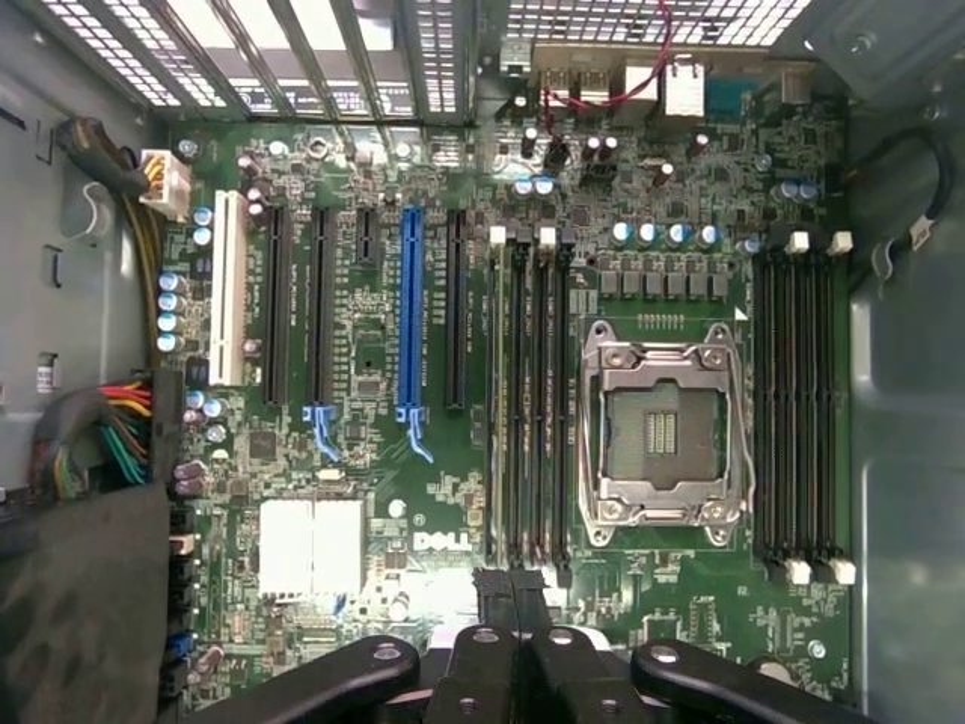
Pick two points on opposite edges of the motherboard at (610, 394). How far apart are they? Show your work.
True span ≈ 30.6 cm
Edge pixels: (187, 402), (845, 391)
Span in the image = √((845 - 187)² + (402 - 391)²) = 658 px
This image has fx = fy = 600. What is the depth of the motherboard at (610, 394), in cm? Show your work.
Depth = focal length × true span / span in the image = 600 × 30.6 / 658 = 27.9 cm
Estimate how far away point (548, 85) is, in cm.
26.5
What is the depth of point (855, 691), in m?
0.272
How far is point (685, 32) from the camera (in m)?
0.239
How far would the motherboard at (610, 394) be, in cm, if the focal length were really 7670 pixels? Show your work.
Depth = focal length × true span / span in the image = 7670 × 30.6 / 658 = 356.7 cm
